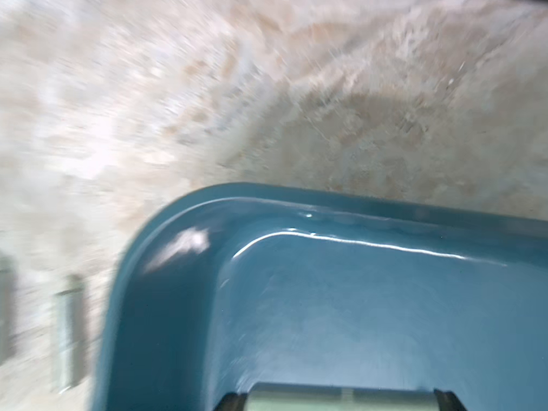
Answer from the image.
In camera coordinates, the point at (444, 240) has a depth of 160 mm.
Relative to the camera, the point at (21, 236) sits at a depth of 217 mm.
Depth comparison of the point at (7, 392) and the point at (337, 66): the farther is the point at (7, 392).
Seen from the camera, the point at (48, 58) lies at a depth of 214 mm.
